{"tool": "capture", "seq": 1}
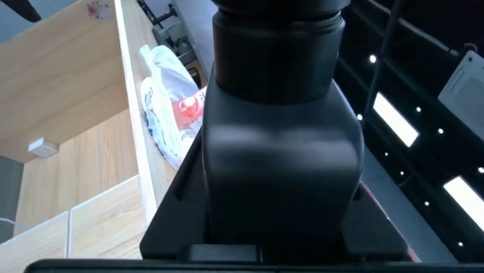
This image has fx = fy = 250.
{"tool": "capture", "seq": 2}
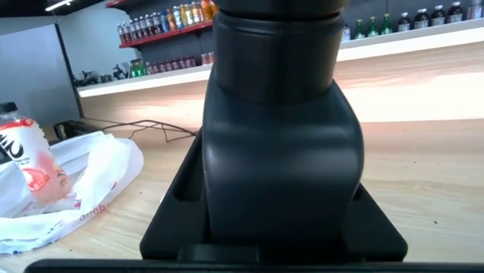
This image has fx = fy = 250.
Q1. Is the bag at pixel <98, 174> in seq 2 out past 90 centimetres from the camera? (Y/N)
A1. N

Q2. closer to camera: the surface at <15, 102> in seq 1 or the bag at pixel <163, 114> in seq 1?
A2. the bag at pixel <163, 114> in seq 1

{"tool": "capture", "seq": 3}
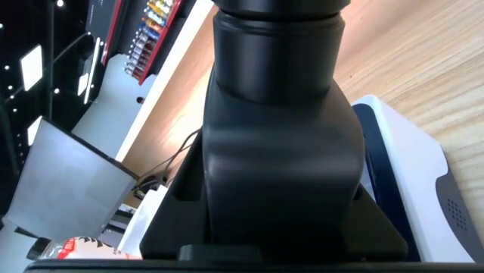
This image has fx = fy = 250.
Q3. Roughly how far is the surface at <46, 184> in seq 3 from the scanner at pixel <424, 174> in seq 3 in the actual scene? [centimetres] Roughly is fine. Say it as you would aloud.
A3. eighty-three centimetres

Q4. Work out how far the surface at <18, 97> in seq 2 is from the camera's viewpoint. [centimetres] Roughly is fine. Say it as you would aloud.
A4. seventy centimetres

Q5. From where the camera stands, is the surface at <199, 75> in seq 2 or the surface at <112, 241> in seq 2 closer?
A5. the surface at <112, 241> in seq 2

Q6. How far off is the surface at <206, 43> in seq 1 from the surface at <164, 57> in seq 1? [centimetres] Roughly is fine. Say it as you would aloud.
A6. forty-one centimetres

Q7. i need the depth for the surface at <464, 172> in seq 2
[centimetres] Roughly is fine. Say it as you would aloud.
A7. thirty-two centimetres

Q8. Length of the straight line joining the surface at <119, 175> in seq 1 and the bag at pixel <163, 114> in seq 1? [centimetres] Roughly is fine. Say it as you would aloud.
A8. fifty-nine centimetres

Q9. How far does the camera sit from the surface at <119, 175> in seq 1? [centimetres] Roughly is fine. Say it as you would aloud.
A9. ninety-three centimetres

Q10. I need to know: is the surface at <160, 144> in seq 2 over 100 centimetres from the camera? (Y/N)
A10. N

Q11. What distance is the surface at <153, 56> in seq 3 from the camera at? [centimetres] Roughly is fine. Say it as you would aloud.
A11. two hundred nine centimetres

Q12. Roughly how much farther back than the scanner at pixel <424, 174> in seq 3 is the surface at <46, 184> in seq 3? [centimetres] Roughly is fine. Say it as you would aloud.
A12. fifty-five centimetres

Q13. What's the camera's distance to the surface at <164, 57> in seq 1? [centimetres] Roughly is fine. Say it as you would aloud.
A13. fifty-five centimetres

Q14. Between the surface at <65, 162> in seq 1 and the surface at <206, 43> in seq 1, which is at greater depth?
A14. the surface at <65, 162> in seq 1

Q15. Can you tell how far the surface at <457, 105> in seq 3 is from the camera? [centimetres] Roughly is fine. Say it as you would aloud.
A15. fifteen centimetres

